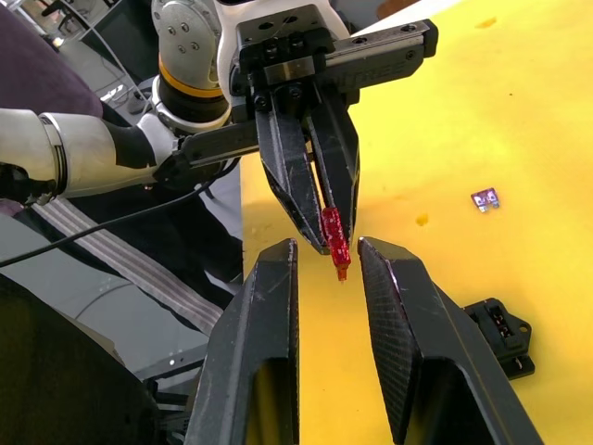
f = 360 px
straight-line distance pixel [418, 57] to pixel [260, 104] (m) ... 0.072
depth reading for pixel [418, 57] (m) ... 0.155
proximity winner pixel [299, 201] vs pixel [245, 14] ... pixel [299, 201]
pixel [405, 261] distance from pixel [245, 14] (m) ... 0.133
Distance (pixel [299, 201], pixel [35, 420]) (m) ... 0.223
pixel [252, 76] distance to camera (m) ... 0.152
